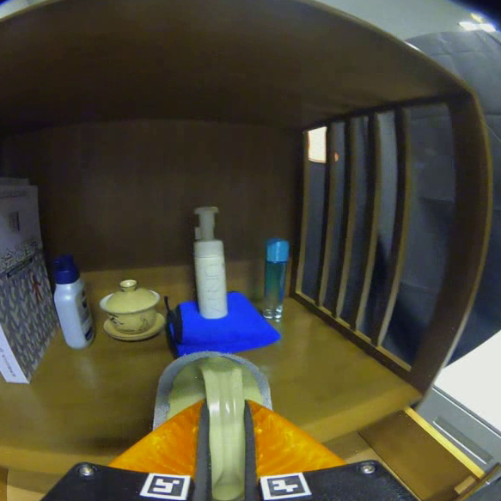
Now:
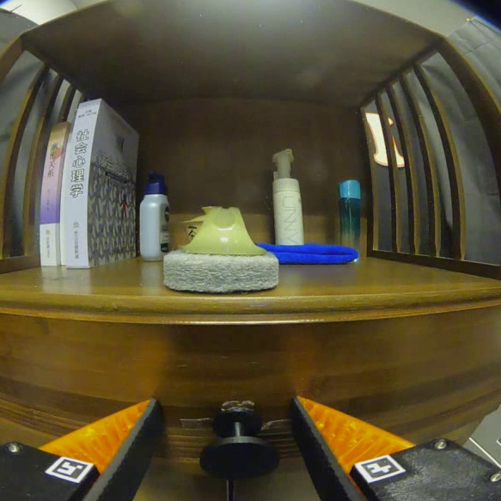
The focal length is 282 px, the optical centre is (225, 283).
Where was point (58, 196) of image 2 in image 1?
out of view
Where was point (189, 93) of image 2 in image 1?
[94, 116]
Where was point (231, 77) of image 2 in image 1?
[147, 101]
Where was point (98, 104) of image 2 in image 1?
out of view
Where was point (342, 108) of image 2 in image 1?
[282, 129]
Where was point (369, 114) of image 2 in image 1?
[313, 134]
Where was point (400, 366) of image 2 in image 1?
hidden
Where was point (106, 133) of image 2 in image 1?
out of view
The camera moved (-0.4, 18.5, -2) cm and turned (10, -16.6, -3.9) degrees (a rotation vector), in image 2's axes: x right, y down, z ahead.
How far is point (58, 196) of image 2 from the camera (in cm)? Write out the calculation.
Same point in image 1: out of view, so can't triangulate
Depth by eye ~ 30.6 cm
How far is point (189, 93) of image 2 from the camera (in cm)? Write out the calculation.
Same point in image 1: (94, 116)
Lens distortion: too large to triangulate
Depth by eye ~ 41.0 cm
